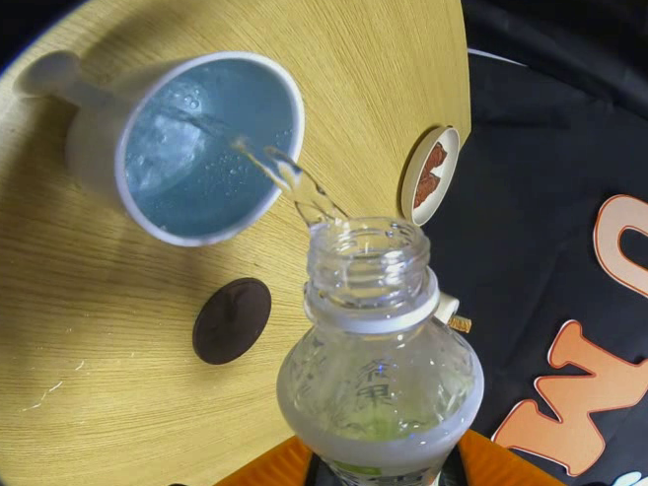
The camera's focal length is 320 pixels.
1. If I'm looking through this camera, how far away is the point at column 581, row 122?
In this image, the depth of the point at column 581, row 122 is roughly 64.3 cm.
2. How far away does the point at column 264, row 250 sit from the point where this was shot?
The distance from the camera to the point at column 264, row 250 comes out to 27.0 cm.
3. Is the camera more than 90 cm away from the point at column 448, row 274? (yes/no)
No
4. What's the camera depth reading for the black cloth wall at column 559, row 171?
The picture puts the black cloth wall at column 559, row 171 at a depth of 62.2 cm.
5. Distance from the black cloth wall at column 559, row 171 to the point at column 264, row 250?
From the point at column 264, row 250 to the black cloth wall at column 559, row 171 it is 73.7 cm.
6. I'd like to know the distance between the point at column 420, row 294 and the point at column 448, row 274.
The distance separating the point at column 420, row 294 and the point at column 448, row 274 is roughly 61.3 cm.
